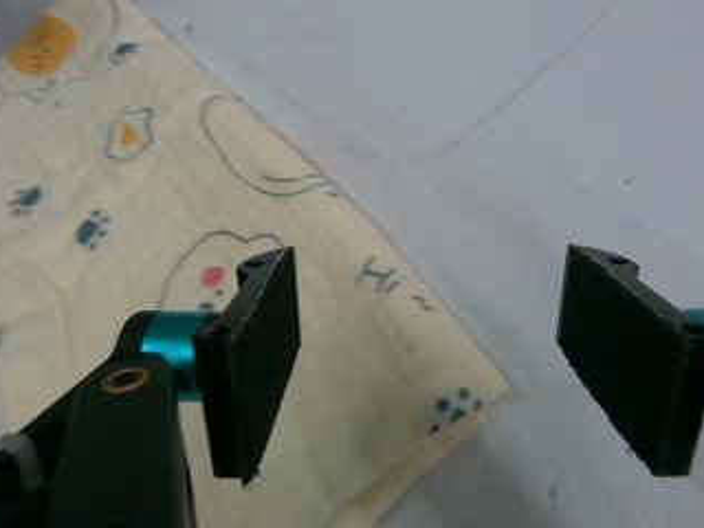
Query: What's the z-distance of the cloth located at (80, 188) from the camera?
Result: about 217 mm
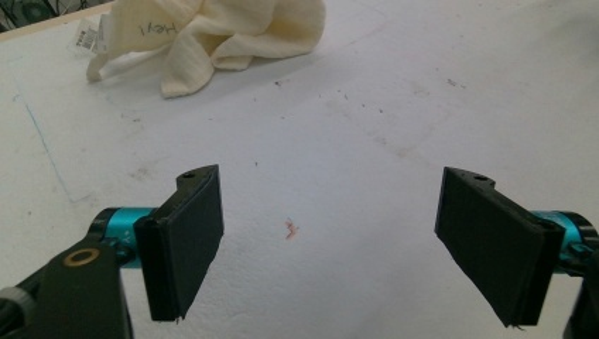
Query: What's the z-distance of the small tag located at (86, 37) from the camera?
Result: about 285 mm
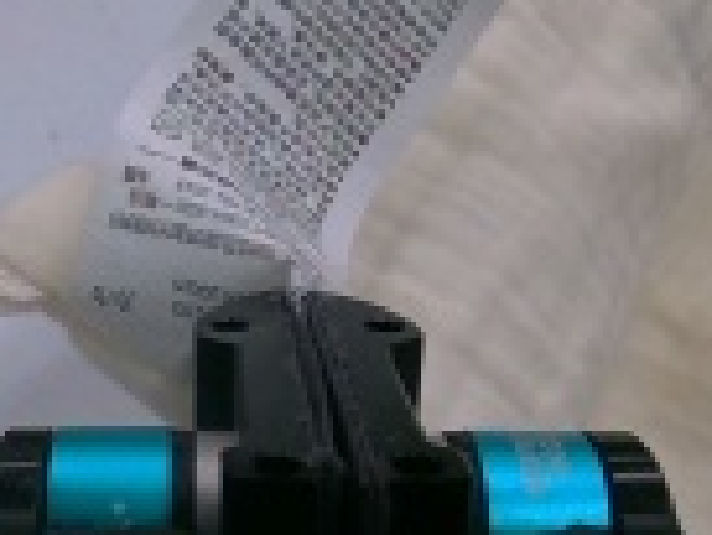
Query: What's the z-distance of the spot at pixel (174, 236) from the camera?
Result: about 135 mm
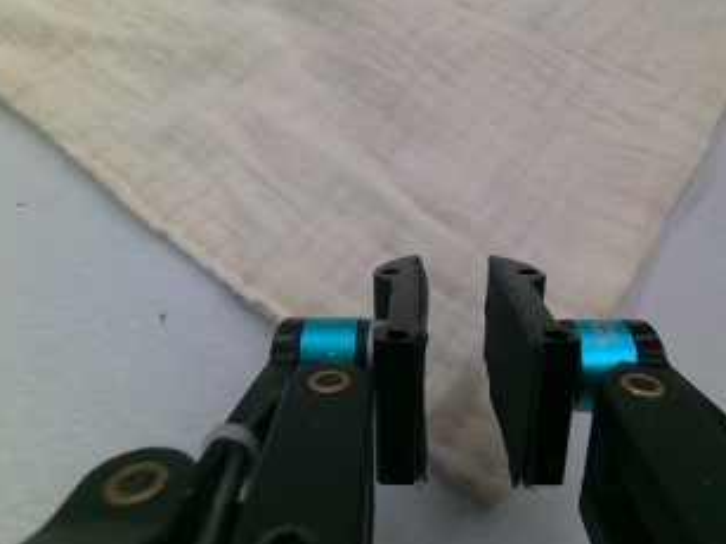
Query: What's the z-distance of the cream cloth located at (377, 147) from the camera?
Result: about 163 mm
